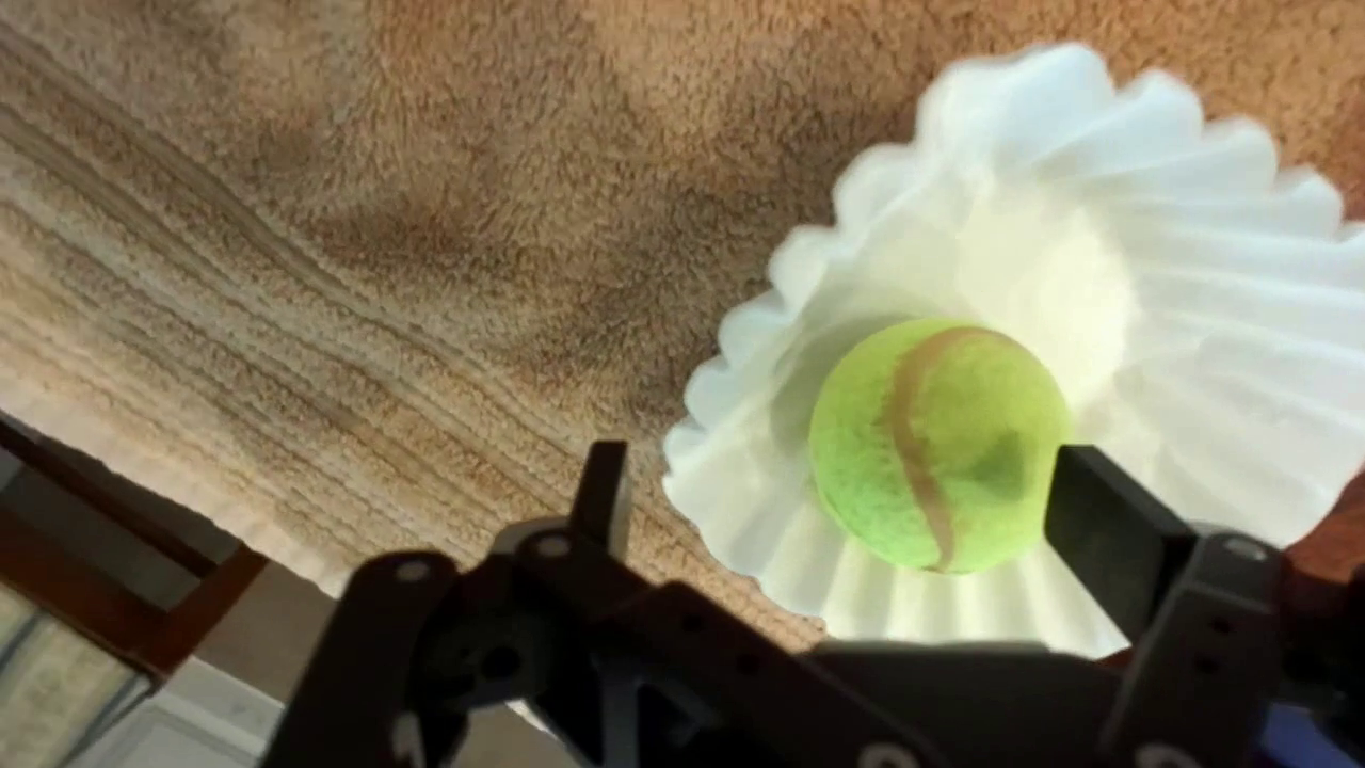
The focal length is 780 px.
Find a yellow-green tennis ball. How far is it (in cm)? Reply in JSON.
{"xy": [938, 448], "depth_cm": 17.3}
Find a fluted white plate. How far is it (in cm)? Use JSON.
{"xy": [1226, 299], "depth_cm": 17.8}
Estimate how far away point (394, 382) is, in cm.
23.8
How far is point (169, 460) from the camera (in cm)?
25.3
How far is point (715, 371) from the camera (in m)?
0.170
